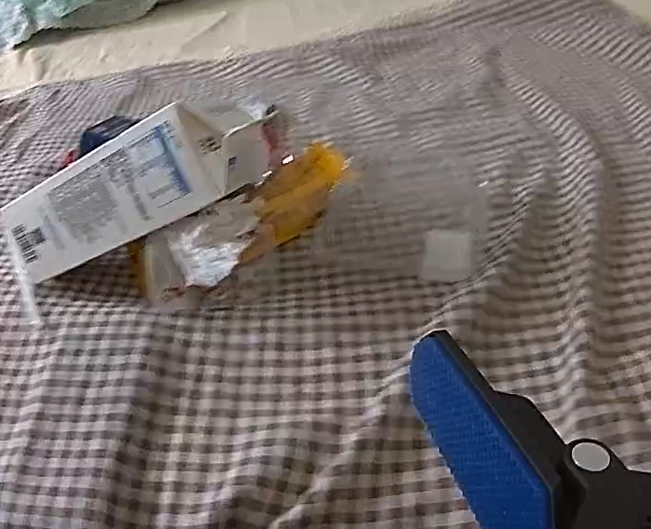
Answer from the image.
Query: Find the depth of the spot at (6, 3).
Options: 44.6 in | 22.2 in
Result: 44.6 in
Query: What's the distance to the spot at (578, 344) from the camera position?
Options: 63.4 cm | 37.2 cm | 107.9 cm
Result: 37.2 cm
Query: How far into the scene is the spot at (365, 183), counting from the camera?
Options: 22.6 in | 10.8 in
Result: 22.6 in
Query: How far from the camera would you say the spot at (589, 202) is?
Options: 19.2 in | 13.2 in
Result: 19.2 in
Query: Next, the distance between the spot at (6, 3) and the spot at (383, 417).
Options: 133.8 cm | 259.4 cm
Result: 133.8 cm
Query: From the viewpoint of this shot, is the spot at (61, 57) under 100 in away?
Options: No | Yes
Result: Yes
